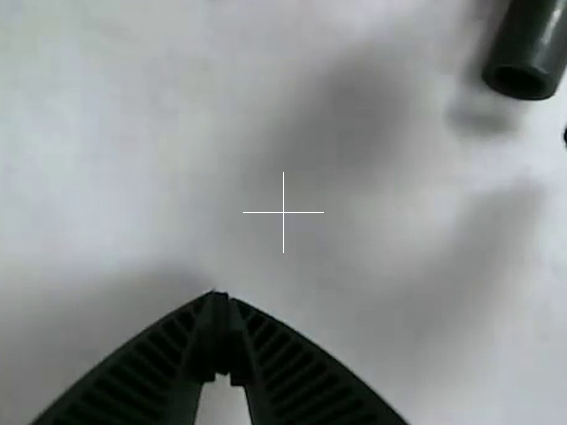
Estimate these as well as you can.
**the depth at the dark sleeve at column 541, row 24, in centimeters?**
Roughly 17.1 cm.

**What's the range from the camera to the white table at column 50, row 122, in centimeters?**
Roughly 17.1 cm.

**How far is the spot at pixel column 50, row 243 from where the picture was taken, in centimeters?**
Roughly 16.5 cm.

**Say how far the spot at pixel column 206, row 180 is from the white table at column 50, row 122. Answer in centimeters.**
Roughly 5.2 cm.

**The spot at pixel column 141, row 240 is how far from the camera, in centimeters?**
Roughly 16.5 cm.

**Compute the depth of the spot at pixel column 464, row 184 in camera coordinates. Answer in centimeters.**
Roughly 17.3 cm.

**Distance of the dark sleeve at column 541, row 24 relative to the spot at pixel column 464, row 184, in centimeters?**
Roughly 5.2 cm.

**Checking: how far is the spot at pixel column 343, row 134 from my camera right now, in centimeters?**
Roughly 17.3 cm.

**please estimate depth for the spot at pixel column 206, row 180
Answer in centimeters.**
Roughly 16.8 cm.

